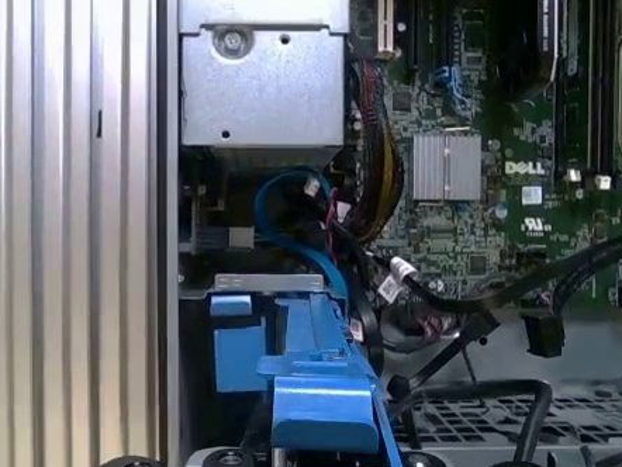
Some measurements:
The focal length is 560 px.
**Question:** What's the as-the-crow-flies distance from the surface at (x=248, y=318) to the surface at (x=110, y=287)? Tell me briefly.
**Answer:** Around 0.186 meters.

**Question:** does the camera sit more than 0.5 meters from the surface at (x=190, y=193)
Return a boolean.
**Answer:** false

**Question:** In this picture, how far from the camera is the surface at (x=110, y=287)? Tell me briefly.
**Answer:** Somewhere near 0.373 meters.

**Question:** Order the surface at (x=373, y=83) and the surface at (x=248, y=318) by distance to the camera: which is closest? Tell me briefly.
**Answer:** The surface at (x=248, y=318) is the nearer one.

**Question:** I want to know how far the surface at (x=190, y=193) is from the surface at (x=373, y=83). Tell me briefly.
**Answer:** They're about 0.116 meters apart.

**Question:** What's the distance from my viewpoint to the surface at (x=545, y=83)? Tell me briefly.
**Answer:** Looks like 0.308 meters.

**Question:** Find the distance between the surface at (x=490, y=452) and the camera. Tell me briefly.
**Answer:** Around 0.292 meters.

